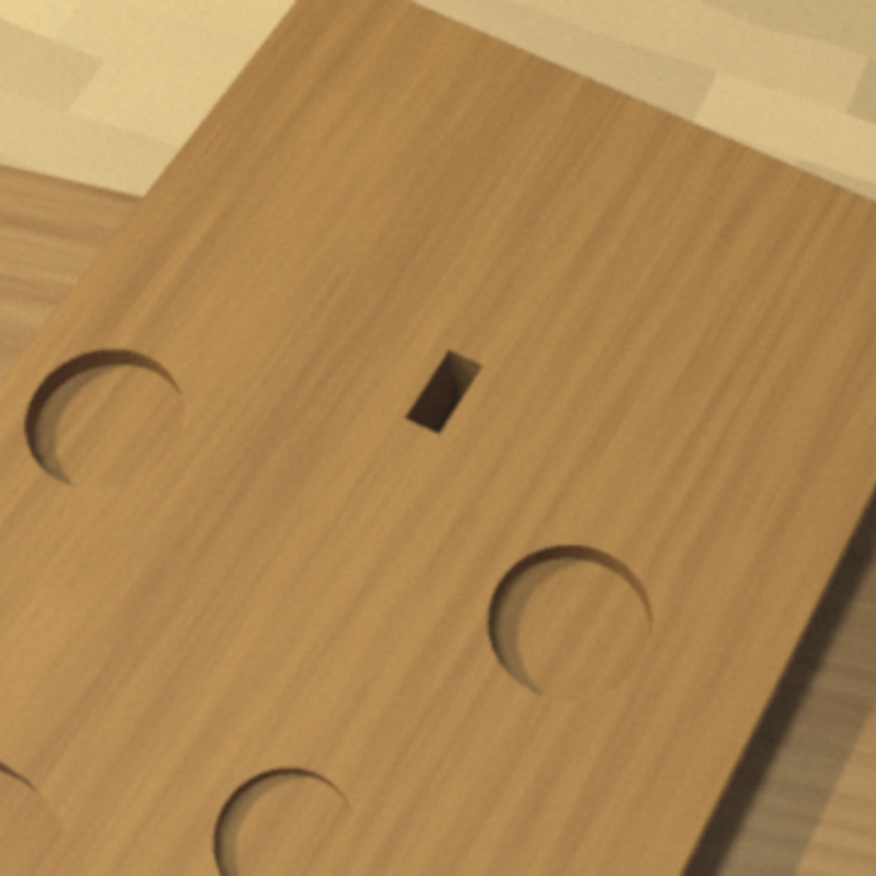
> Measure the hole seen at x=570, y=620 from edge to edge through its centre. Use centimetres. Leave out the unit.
2.5
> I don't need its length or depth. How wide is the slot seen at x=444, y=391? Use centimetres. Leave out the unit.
0.6
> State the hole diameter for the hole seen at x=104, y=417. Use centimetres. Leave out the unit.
2.5
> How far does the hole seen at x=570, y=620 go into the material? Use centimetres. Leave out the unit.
0.6
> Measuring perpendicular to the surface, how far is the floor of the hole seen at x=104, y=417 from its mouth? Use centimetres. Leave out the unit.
0.5
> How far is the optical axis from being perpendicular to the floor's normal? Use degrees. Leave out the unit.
63
